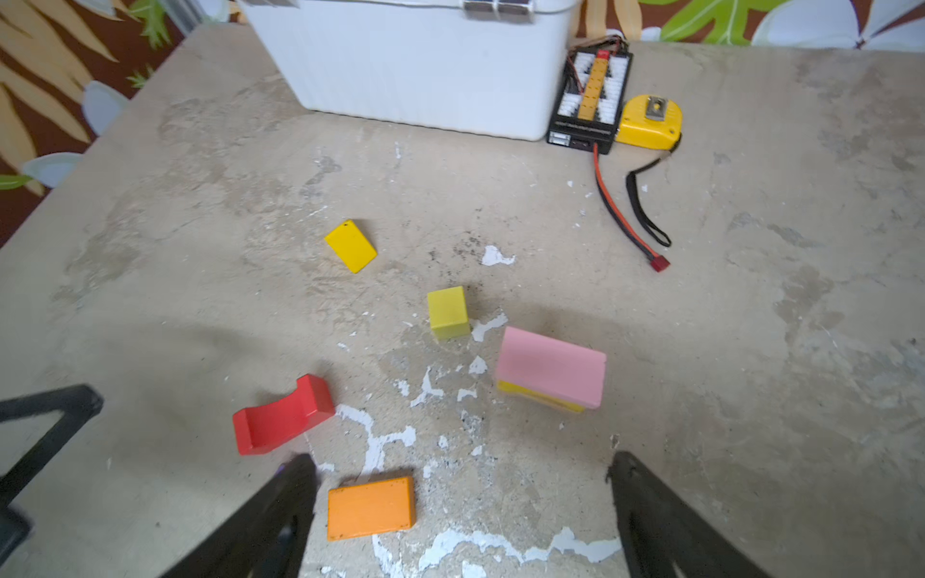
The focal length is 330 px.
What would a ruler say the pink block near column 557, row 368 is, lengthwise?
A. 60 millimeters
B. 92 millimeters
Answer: A.
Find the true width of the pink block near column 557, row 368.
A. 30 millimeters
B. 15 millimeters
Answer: A.
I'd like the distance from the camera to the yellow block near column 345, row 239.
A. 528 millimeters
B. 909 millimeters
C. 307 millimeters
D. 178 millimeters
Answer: C.
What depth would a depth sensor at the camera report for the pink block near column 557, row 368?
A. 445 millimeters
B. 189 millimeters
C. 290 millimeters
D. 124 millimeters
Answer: B.
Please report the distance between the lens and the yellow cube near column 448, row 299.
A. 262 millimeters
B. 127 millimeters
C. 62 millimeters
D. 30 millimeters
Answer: A.
